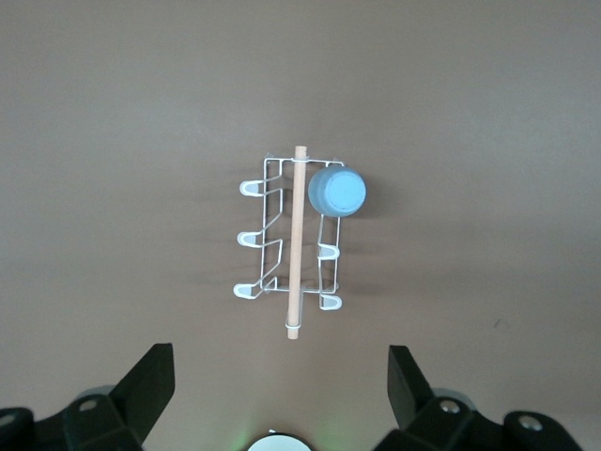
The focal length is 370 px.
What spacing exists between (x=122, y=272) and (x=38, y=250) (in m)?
0.16

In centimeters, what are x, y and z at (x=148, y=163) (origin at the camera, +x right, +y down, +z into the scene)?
(-26.7, -11.5, 62.6)

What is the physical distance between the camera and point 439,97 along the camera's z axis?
23.24 inches

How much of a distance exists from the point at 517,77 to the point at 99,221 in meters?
0.75

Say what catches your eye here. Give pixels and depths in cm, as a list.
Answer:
- holder [273,246]: 64.3 cm
- cup [337,193]: 46.2 cm

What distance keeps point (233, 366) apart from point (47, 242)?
409 millimetres

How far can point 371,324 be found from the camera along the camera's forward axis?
2.169 ft

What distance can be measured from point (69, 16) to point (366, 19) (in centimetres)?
48.2

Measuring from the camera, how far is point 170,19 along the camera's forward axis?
1.920 feet

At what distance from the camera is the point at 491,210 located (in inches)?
24.34

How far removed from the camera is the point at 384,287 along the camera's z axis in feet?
2.12

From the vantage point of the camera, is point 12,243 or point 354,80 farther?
point 12,243

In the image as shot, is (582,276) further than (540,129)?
Yes

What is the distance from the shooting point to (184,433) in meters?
0.72

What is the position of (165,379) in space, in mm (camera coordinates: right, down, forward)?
(-55, 59, 143)

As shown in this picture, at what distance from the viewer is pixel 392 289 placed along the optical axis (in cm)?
64.8

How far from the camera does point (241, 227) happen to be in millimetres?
640
